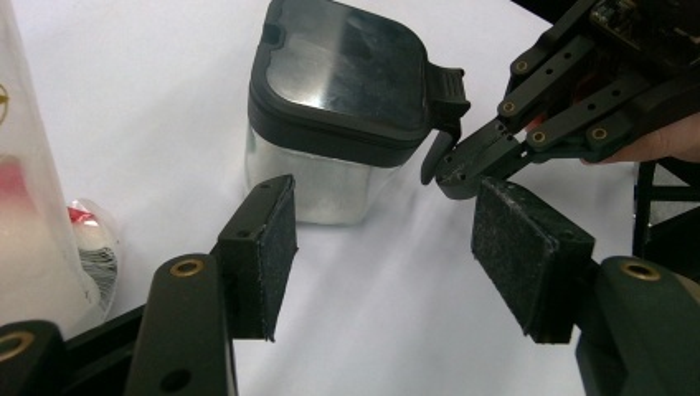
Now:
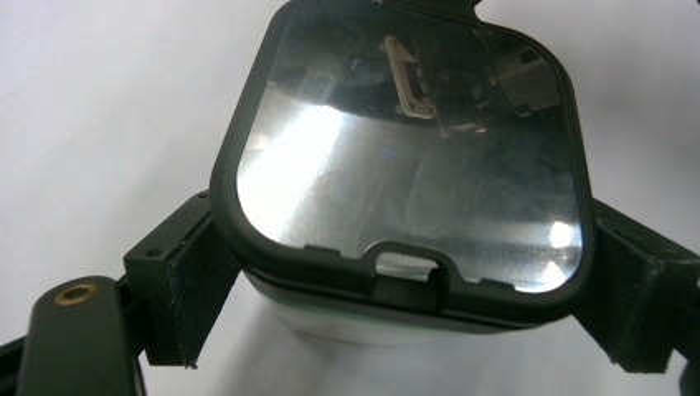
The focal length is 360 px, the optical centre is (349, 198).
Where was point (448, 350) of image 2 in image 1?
[376, 198]
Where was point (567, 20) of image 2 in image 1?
[482, 44]
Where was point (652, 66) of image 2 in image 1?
hidden
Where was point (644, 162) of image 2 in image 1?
hidden
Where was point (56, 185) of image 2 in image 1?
[136, 62]
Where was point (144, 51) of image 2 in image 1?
[199, 0]
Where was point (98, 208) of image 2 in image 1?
[162, 80]
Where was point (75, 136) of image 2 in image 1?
[149, 37]
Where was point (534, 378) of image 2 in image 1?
[426, 222]
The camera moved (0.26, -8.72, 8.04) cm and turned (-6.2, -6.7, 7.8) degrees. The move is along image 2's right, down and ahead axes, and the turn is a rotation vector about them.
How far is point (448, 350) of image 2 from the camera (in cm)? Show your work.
Same point in image 1: (376, 198)
Lens distortion: small
Corrected for the turn = (376, 198) rotated by (6.2, 6.7, -7.8) degrees = (416, 152)
Disparity in y = 152 - 350 = -198 px
Pixels from centre = 152 - 198 = -46 px
Depth = (focal length × move down - pixels from centre × move ahead) / disparity = (360 × (-8.72) - (-46) × 8.04) / (-198) = (-3139.2 - (-369.84)) / (-198) = -2769.36 / (-198) = 14.0 cm
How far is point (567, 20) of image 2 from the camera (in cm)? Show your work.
Same point in image 1: (482, 44)
Lens distortion: small
Corrected for the turn = (482, 44) rotated by (6.2, 6.7, -7.8) degrees = (514, -36)
Disparity in y = -36 - 20 = -56 px
Pixels from centre = -36 - 198 = -234 px
Depth = (focal length × move down - pixels from centre × move ahead) / disparity = (360 × (-8.72) - (-234) × 8.04) / (-56) = (-3139.2 - (-1881.36)) / (-56) = -1257.84 / (-56) = 22.5 cm
